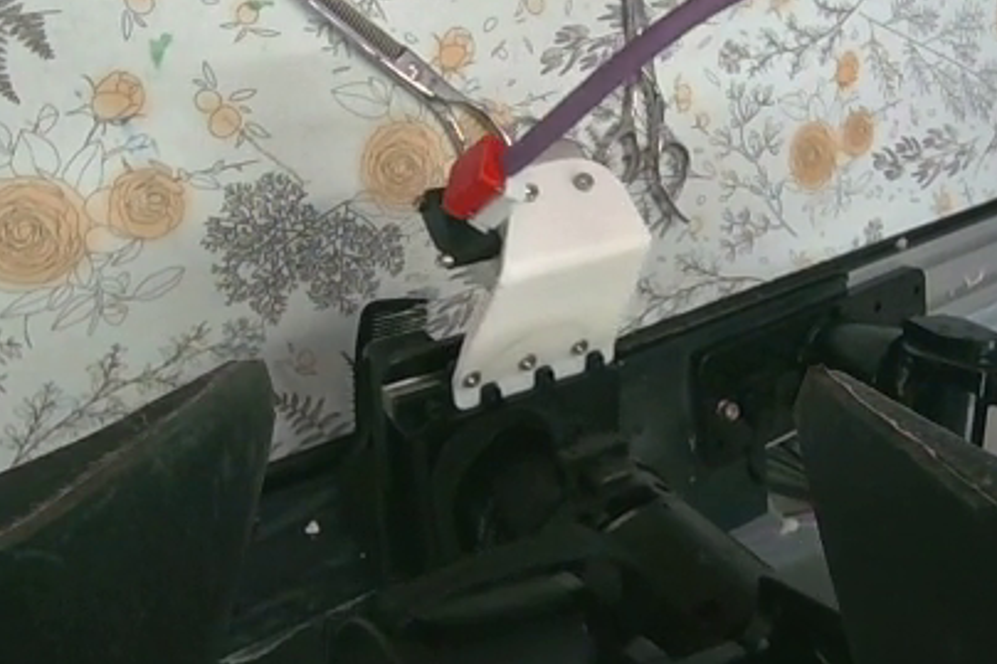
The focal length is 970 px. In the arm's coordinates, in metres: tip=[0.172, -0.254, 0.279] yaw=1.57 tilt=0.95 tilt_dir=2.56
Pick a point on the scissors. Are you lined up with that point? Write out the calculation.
Scissors: at (391, 55)
Where the gripper would land, going straight down: (118, 247)
Offset right in the image ≈ 0.109 m
Offset up in the image ≈ 0.074 m
Image right, in the arm's axes = (cos(yaw), sin(yaw)) = (cos(1.57), sin(1.57)) = (0.001, 1.000)
Image up, in the arm's axes = (-sin(yaw), cos(yaw)) = (-1.000, 0.001)
Move = offset right × image right + offset up × image up = 0.109 × (0.001, 1.000) + 0.074 × (-1.000, 0.001) = (-0.074, 0.109) m
New position = tip + move = (0.172, -0.254) + (-0.074, 0.109) = (0.098, -0.145) m
Distance to move = √((-0.074)² + 0.109²) = 0.132 m
Lined up (within 0.02 m)? 0.132 ≥ 0.02, so no
